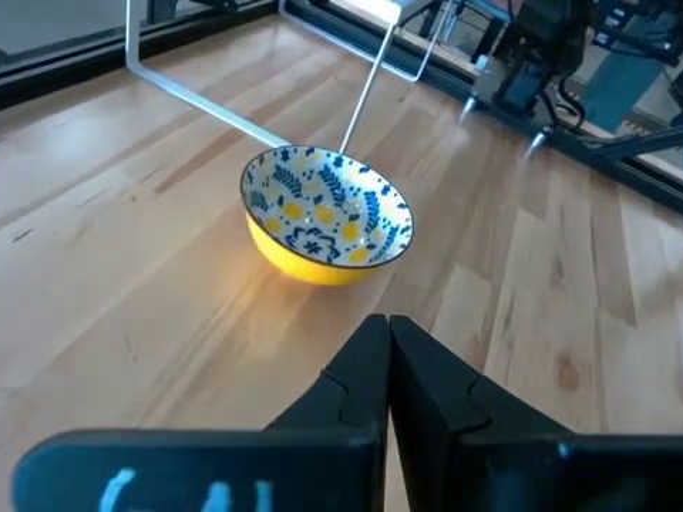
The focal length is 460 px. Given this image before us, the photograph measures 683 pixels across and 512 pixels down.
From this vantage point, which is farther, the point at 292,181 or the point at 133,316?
the point at 292,181

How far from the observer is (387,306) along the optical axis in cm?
33.6

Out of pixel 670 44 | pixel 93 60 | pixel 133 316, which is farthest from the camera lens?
pixel 670 44

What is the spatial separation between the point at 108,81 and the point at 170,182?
0.147 metres

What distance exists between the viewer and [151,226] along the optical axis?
31.9 centimetres

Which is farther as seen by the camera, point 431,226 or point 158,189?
point 431,226

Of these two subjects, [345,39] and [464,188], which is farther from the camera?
[345,39]

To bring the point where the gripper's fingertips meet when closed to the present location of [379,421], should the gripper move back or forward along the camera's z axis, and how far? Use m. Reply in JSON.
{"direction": "back", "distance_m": 0.050}

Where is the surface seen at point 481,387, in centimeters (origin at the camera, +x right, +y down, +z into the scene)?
(2.1, 2.0, 6.9)

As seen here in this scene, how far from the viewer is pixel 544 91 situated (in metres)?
0.632

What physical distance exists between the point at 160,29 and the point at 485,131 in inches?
16.27

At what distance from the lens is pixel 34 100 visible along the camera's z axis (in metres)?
0.372

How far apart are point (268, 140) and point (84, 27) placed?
228.2 cm

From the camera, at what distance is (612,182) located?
632 millimetres

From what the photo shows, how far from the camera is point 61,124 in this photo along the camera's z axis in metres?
0.363

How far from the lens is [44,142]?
34.3 centimetres

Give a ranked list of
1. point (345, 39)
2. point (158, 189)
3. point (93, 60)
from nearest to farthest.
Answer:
point (158, 189) → point (93, 60) → point (345, 39)

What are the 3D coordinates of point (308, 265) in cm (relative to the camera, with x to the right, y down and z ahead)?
(-1.9, 0.6, 27.1)

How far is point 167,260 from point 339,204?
5.31 inches

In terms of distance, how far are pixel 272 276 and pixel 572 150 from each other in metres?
0.517

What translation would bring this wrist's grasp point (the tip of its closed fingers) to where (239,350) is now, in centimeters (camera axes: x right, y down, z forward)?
(-7.3, 3.6, 16.4)

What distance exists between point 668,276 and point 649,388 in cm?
19.7

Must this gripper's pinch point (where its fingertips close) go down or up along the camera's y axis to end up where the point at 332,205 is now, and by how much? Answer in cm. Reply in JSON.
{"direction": "up", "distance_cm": 6.0}

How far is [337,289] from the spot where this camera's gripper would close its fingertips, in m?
0.223

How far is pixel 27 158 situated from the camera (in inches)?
12.90

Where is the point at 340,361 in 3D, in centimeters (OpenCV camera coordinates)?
(0.0, 1.8, 7.8)

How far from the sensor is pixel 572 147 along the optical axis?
0.639 m
